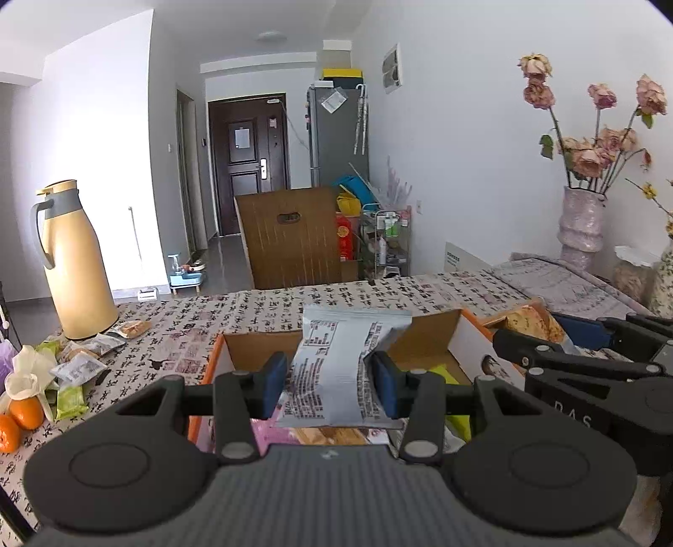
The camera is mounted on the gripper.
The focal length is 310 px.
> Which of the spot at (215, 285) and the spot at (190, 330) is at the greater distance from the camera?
spot at (215, 285)
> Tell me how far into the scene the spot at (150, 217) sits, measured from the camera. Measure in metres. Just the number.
2.36
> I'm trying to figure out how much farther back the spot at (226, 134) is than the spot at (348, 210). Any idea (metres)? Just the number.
1.52
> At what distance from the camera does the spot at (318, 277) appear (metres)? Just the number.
1.27
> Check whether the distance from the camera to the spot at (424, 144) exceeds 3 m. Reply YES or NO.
NO
